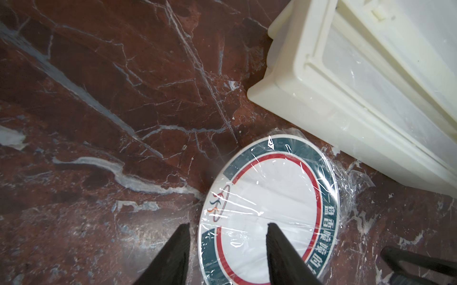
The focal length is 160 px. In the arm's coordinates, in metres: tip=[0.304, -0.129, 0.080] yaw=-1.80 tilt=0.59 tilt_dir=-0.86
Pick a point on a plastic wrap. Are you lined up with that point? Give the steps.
Plastic wrap: at (280, 183)
Spot straight below the gripper: (206, 201)
Gap right in the image ≈ 0.088 m
Gap up in the image ≈ 0.004 m
Image right, in the arm's axes = (cos(yaw), sin(yaw)) = (cos(-1.80), sin(-1.80)) = (-0.227, -0.974)
Image up, in the arm's axes = (-sin(yaw), cos(yaw)) = (0.974, -0.227)
Move = gap right × image right + gap up × image up = 0.088 × (-0.227, -0.974) + 0.004 × (0.974, -0.227) = (-0.016, -0.087) m
Goal = tip + move = (0.304, -0.129) + (-0.016, -0.087) = (0.288, -0.216) m
Length of the move = √((-0.016)² + (-0.087)²) = 0.088 m
Lined up (within 0.02 m)? 0.088 ≥ 0.02, so no
